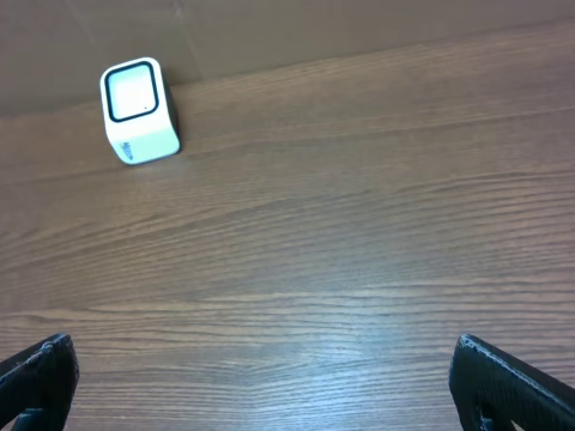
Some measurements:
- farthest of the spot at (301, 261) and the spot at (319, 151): The spot at (319, 151).
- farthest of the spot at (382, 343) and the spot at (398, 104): The spot at (398, 104).
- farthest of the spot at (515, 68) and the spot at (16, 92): The spot at (16, 92).
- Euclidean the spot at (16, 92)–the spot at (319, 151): 54.8 centimetres.
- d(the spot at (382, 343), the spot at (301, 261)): 11.8 centimetres.
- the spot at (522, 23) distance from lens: 58.2 centimetres.
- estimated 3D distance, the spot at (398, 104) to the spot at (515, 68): 16.5 centimetres.
